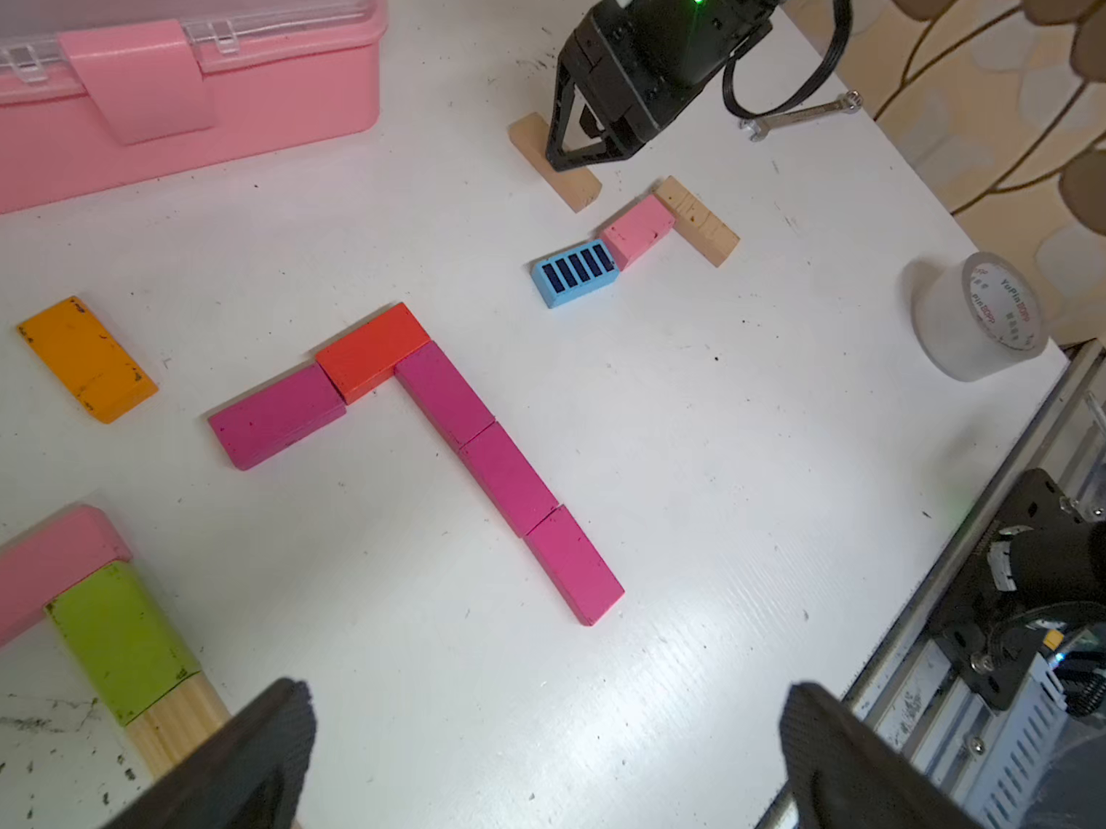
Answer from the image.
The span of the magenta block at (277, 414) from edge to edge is 1.3 in.
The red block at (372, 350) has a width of 1.3 in.
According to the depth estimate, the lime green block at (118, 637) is 8.3 in from the camera.
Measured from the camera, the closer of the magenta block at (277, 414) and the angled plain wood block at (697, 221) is the magenta block.
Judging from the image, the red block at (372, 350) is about 2.3 in long.
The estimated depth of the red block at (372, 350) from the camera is 11.0 in.
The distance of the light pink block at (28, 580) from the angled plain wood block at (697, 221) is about 17.1 in.
